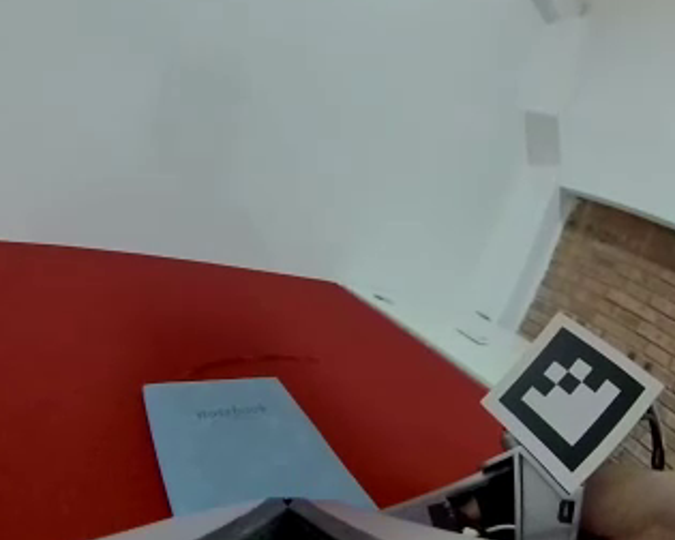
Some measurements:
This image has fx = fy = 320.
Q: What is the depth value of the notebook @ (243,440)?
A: 236 millimeters.
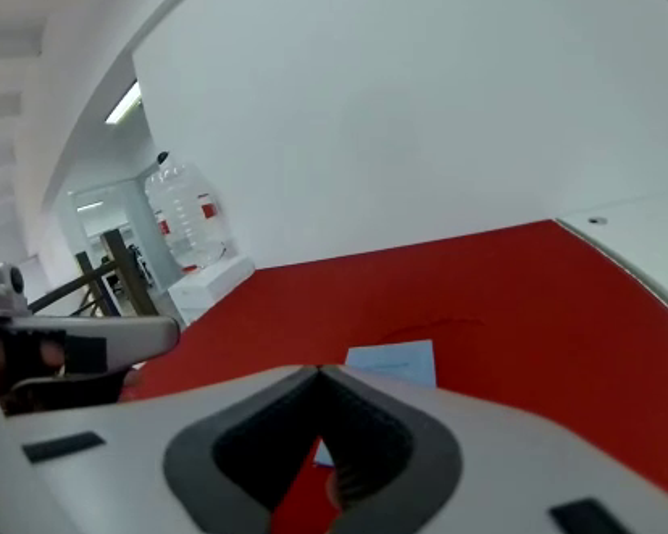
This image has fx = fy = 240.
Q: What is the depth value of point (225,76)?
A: 760 millimeters.
